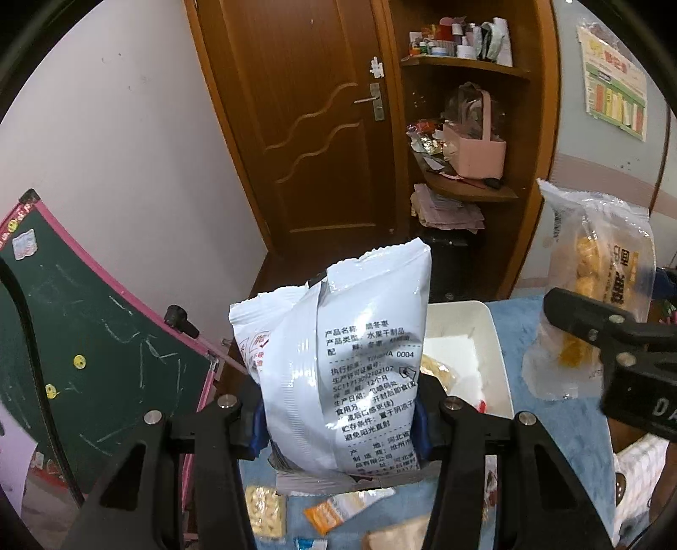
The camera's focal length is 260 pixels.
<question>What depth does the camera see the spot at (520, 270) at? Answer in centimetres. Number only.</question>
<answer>82.2</answer>
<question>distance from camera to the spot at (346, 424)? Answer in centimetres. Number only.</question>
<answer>7.3</answer>
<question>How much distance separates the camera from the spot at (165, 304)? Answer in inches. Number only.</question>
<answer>32.5</answer>
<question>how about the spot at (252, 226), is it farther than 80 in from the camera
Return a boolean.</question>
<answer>false</answer>
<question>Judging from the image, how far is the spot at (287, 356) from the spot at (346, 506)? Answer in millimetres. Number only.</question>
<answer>340</answer>
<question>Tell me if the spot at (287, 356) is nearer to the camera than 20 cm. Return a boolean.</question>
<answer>true</answer>
